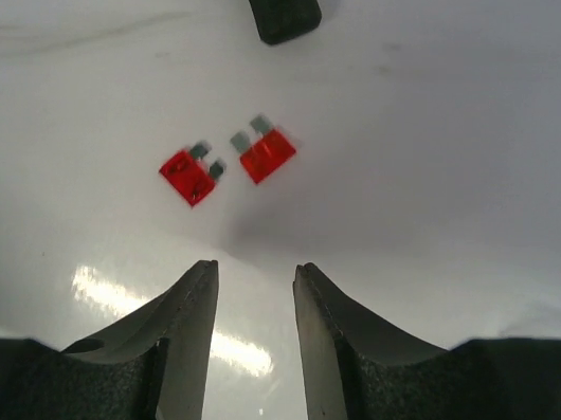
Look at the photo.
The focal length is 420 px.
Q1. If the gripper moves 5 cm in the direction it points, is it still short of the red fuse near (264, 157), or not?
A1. No.

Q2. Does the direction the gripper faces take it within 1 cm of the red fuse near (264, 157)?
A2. No.

